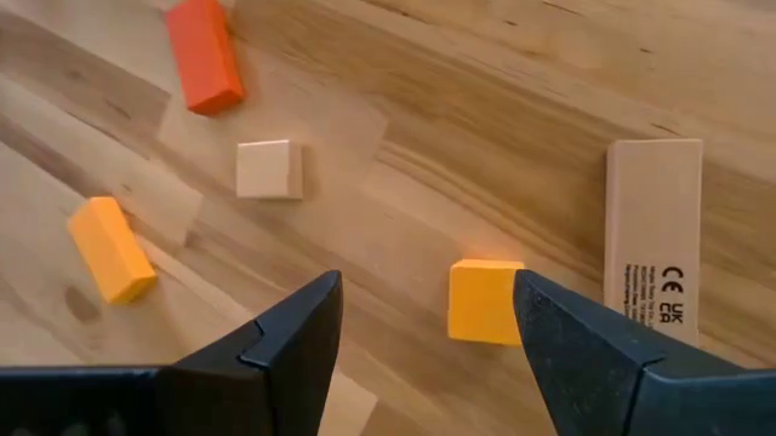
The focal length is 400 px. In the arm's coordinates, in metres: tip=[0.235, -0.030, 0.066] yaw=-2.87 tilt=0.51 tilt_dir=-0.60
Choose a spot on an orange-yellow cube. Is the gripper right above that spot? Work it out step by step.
Orange-yellow cube: at (485, 302)
Where the gripper would land: (470, 265)
Gap right in the image ~ 0.006 m
Gap up in the image ~ -0.015 m
Image right, in the arm's axes = (cos(yaw), sin(yaw)) = (cos(-2.87), sin(-2.87)) = (-0.963, -0.268)
Image up, in the arm's axes = (-sin(yaw), cos(yaw)) = (0.268, -0.963)
Move = gap right * image right + gap up * image up = 0.006 * (-0.963, -0.268) + (-0.015) * (0.268, -0.963) = (-0.010, 0.013) m
Goal = tip + move = (0.235, -0.030) + (-0.010, 0.013) = (0.225, -0.017) m
Distance to move = sqrt((-0.010)**2 + 0.013**2) = 0.016 m
Lined up (within 0.02 m)? 0.016 < 0.02, so yes
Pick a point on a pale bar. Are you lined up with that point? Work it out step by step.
Pale bar: at (654, 228)
Where the gripper would land: (470, 265)
Gap right in the image ~ 0.071 m
Gap up in the image ~ 0.016 m
Image right, in the arm's axes = (cos(yaw), sin(yaw)) = (cos(-2.87), sin(-2.87)) = (-0.963, -0.268)
Image up, in the arm's axes = (-sin(yaw), cos(yaw)) = (0.268, -0.963)
Move = gap right * image right + gap up * image up = 0.071 * (-0.963, -0.268) + 0.016 * (0.268, -0.963) = (-0.064, -0.034) m
Goal = tip + move = (0.235, -0.030) + (-0.064, -0.034) = (0.171, -0.064) m
Distance to move = sqrt((-0.064)**2 + (-0.034)**2) = 0.072 m
Lined up (within 0.02 m)? 0.072 >= 0.02, so no
